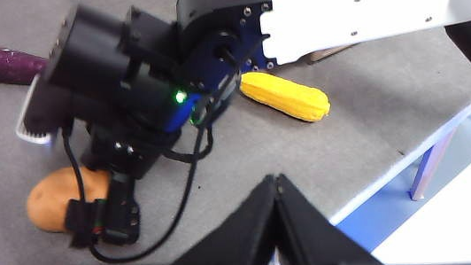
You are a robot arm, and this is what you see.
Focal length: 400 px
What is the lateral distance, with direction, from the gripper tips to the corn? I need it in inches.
Right: 1.4 inches.
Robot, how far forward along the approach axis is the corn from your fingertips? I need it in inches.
15.3 inches.
